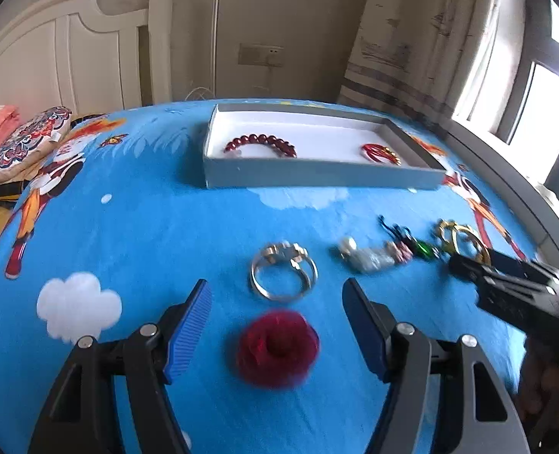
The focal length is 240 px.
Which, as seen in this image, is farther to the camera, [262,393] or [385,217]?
[385,217]

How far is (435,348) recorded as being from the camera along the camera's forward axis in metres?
0.066

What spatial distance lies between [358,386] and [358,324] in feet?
0.181

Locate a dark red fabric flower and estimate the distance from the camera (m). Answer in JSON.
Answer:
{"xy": [279, 349], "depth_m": 0.105}

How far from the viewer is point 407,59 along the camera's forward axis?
0.512m

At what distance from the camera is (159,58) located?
59.0 cm

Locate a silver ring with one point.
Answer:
(283,275)

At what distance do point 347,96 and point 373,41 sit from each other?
0.707 ft

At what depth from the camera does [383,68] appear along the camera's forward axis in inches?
21.38

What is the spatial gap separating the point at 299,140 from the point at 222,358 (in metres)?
0.272

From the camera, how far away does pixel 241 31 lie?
0.641 m

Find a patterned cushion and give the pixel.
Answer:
[30, 144]

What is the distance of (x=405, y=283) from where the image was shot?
6.39 inches

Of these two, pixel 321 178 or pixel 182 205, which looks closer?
pixel 182 205

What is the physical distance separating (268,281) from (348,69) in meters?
0.767

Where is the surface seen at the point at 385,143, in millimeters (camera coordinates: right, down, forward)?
(174, -135, 341)

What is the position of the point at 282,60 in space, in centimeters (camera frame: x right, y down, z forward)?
(1.2, -64.7, 75.5)

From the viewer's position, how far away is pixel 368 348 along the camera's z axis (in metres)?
0.078

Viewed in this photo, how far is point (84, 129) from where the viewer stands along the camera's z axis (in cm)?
28.9

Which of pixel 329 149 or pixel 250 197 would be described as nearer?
pixel 250 197
